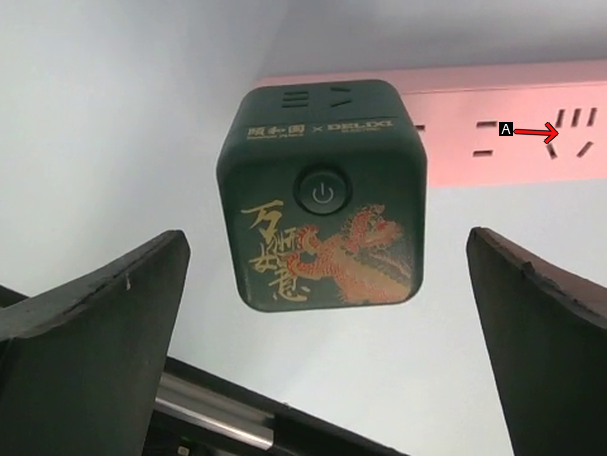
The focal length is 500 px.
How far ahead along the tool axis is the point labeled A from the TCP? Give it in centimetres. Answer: About 5.3 cm.
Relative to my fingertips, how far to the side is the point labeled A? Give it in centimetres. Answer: Around 8.8 cm right.
